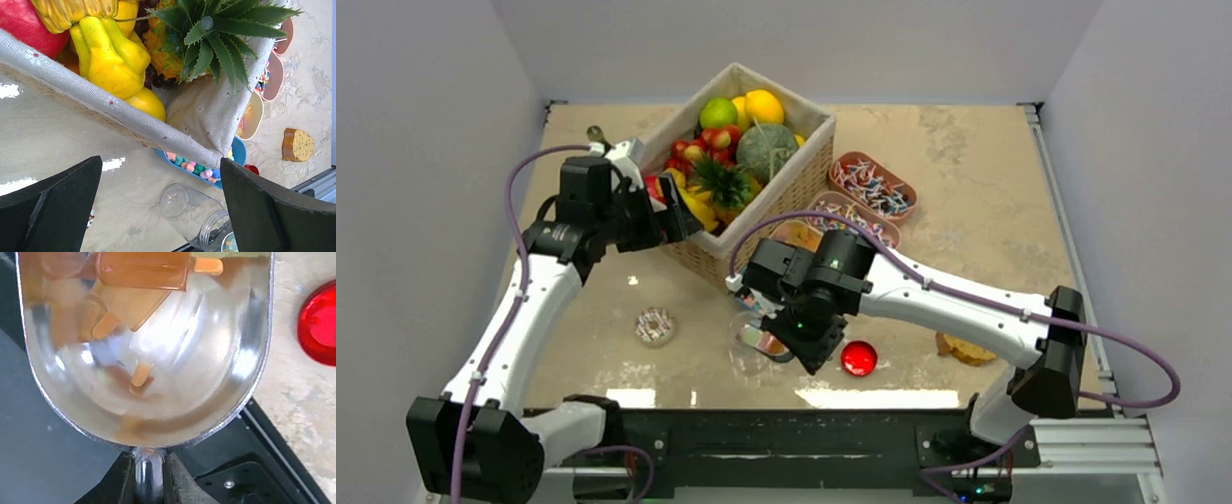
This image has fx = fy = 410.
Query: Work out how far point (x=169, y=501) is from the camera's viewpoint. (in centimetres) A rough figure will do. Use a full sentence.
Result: Relative to the camera, point (x=169, y=501) sits at a depth of 10 centimetres.
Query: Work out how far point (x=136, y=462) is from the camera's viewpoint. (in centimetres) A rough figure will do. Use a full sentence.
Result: Relative to the camera, point (x=136, y=462) sits at a depth of 12 centimetres.
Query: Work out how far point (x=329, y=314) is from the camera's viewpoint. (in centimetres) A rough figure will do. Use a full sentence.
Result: Relative to the camera, point (x=329, y=314) sits at a depth of 28 centimetres.
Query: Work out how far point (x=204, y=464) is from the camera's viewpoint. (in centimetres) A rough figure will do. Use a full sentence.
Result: Relative to the camera, point (x=204, y=464) sits at a depth of 39 centimetres.
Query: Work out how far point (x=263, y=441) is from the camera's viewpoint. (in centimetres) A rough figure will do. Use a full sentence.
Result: Relative to the camera, point (x=263, y=441) sits at a depth of 37 centimetres.
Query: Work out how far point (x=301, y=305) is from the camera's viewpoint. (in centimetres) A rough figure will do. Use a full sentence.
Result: Relative to the camera, point (x=301, y=305) sits at a depth of 29 centimetres.
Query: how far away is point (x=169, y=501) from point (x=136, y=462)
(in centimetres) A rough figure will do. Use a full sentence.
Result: The direct distance between point (x=136, y=462) and point (x=169, y=501) works out to 3 centimetres.
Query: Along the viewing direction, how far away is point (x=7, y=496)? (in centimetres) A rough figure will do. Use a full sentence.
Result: Point (x=7, y=496) appears at a camera distance of 46 centimetres.
